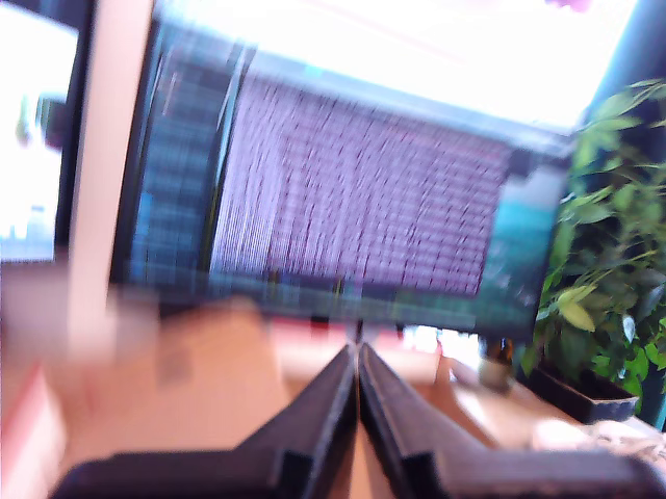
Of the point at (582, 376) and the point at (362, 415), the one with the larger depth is the point at (582, 376).
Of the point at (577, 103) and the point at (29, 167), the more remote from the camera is the point at (577, 103).
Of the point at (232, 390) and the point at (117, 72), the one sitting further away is the point at (117, 72).
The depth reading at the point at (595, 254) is 749 mm.
